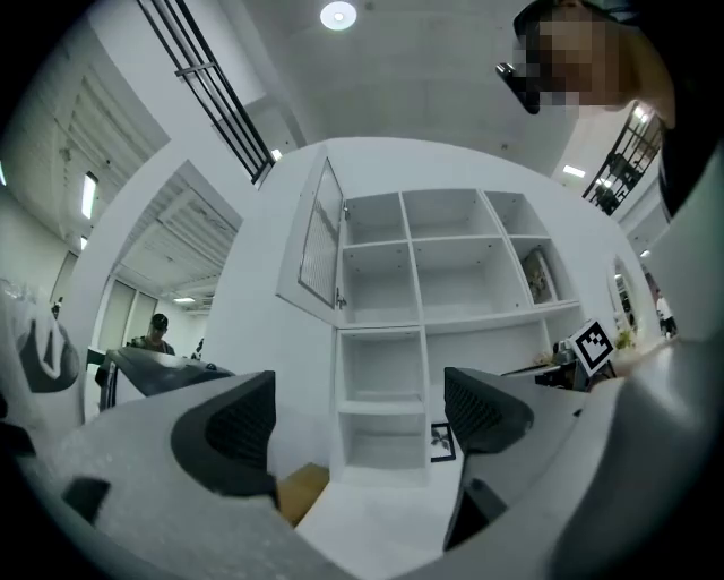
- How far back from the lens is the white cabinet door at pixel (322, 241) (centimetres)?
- 50.0 centimetres
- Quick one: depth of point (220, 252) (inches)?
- 85.1 inches
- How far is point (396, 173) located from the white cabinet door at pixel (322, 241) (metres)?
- 1.158 metres
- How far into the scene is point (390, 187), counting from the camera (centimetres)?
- 117.0 centimetres
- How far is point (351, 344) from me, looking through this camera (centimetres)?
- 65.0 centimetres
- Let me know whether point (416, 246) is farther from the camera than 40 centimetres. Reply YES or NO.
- YES
